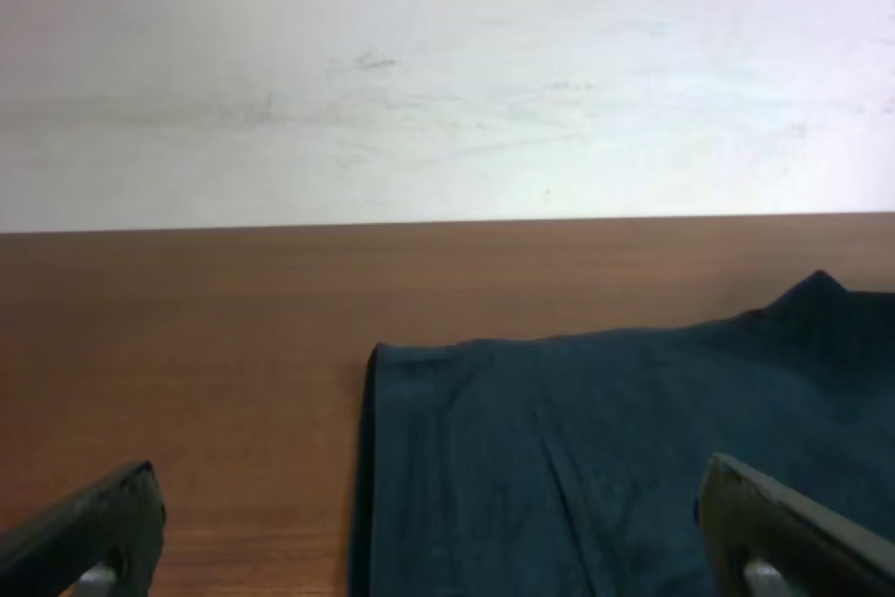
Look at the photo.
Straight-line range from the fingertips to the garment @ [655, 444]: 0.277 m.
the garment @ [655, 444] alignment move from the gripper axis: Right: 0.133 m, down: 0.156 m.
